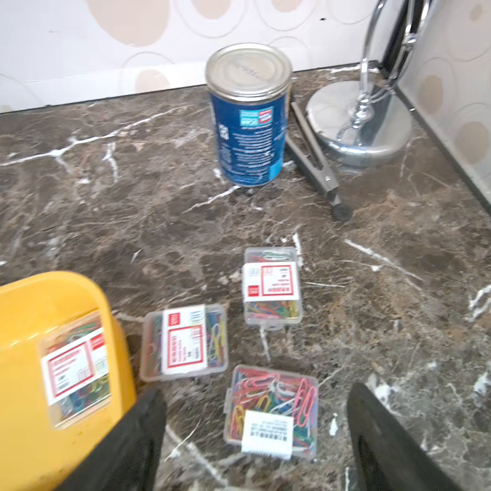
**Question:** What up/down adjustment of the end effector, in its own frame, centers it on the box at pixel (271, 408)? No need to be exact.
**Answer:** The TCP, moving up or down in the gripper's frame to center on the box at pixel (271, 408), needs to go 11 centimeters down.

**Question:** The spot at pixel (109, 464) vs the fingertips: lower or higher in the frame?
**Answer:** In the frame, the spot at pixel (109, 464) appears lower than the fingertips.

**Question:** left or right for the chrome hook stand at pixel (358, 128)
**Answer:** I'd say right.

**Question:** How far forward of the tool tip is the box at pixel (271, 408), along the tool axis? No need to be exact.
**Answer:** That'd be 7 centimeters.

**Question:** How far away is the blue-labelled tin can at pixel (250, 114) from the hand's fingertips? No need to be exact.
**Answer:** My estimate: 23 centimeters.

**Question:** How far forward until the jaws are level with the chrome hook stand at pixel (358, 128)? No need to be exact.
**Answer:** Approximately 33 centimeters.

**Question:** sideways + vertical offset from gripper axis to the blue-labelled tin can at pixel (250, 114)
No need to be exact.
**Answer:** It's 1 centimeter to the left and 7 centimeters up.

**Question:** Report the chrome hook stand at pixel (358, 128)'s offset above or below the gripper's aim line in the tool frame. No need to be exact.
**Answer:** The gripper's vertical error to the chrome hook stand at pixel (358, 128), expressed in its own frame, is 5 centimeters up.

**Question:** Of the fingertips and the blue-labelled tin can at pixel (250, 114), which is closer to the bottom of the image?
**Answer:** The fingertips are closer to the bottom edge than the blue-labelled tin can at pixel (250, 114).

